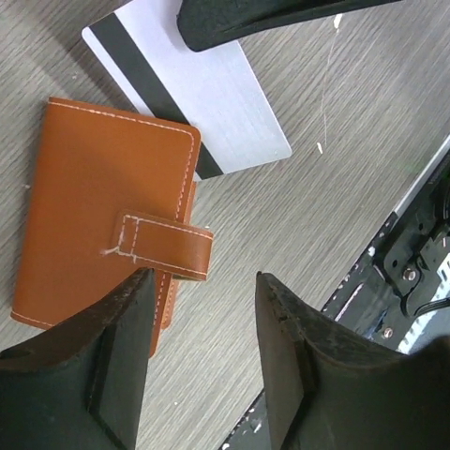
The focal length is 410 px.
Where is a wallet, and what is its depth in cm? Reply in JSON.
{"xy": [109, 227], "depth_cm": 17.3}
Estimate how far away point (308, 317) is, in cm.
9.5
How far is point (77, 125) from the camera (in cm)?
16.8
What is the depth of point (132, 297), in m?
0.115
